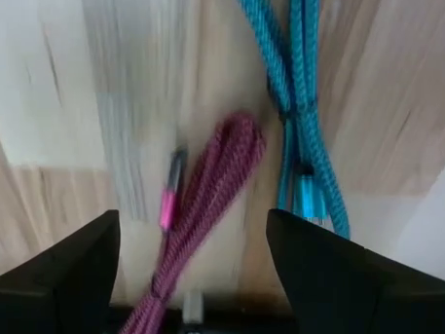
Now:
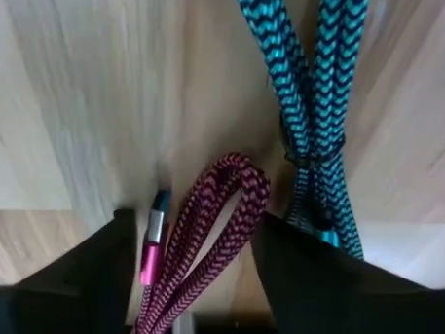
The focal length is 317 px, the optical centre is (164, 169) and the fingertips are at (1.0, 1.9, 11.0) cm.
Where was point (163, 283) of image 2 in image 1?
[176, 229]
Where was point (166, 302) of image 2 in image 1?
[178, 247]
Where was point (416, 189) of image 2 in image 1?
[388, 160]
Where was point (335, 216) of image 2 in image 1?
[313, 166]
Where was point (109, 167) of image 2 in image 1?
[139, 130]
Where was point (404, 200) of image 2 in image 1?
[381, 171]
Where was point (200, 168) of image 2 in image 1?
[209, 133]
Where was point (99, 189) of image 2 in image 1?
[129, 150]
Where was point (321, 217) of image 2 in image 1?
[301, 164]
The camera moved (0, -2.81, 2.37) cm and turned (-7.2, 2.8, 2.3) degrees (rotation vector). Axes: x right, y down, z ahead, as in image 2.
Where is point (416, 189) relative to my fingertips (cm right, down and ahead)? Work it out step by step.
In image 1: (388, 160)
Lens distortion: small
Corrected for the turn = (388, 160) rotated by (7.2, -2.8, -2.3) degrees = (367, 112)
Disparity in y = 112 - 189 = -77 px
Pixels from centre = 112 - 169 = -57 px
Depth = (focal length * move down - pixels from centre * move ahead) / disparity = (317 * (-2.81) - (-57) * 2.37) / (-77) = (-890.77 - (-135.09)) / (-77) = -755.68 / (-77) = 9.8 cm
Right of the camera = (x - centre x) * depth / focal length = (416 - 164) * 9.8 / 317 = 7.8 cm
Down from the camera = (y - centre y) * depth / focal length = (189 - 169) * 9.8 / 317 = 0.6 cm
From the fingertips = (right, down, depth) - fingertips = (7.8, 0.6, 9.8) - (1.0, 1.9, 11.0) = (6.8, -1.3, -1.2) cm
Would the fingertips close on that exact spot? no
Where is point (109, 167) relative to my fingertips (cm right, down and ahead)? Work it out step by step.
In image 1: (139, 130)
Lens distortion: small
Corrected for the turn = (139, 130) rotated by (7.2, -2.8, -2.3) degrees = (120, 90)
Disparity in y = 90 - 167 = -77 px
Pixels from centre = 90 - 169 = -79 px
Depth = (focal length * move down - pixels from centre * move ahead) / disparity = (317 * (-2.81) - (-79) * 2.37) / (-77) = (-890.77 - (-187.23)) / (-77) = -703.54 / (-77) = 9.1 cm
Right of the camera = (x - centre x) * depth / focal length = (109 - 164) * 9.1 / 317 = -1.6 cm
Down from the camera = (y - centre y) * depth / focal length = (167 - 169) * 9.1 / 317 = -0.1 cm
From the fingertips = (right, down, depth) - fingertips = (-1.6, -0.1, 9.1) - (1.0, 1.9, 11.0) = (-2.6, -2.0, -1.9) cm
Would the fingertips close on that exact spot? no
